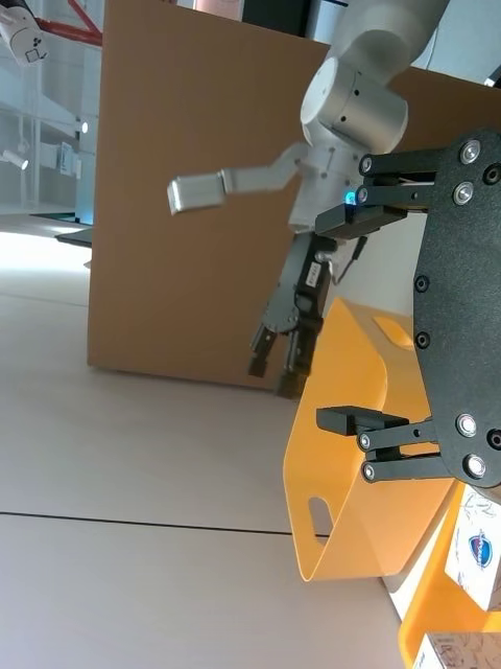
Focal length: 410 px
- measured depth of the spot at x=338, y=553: 432 mm.
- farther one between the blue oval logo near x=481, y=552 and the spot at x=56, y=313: The spot at x=56, y=313.
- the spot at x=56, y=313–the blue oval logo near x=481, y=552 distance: 1294 mm.
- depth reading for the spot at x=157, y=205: 827 mm.
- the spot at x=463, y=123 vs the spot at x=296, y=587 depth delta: 262 mm.
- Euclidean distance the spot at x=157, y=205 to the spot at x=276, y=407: 508 mm.
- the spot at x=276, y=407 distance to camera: 950 mm.
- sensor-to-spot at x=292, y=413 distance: 938 mm.
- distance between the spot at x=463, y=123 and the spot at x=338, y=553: 763 mm.
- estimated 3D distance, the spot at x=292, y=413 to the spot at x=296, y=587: 465 mm.
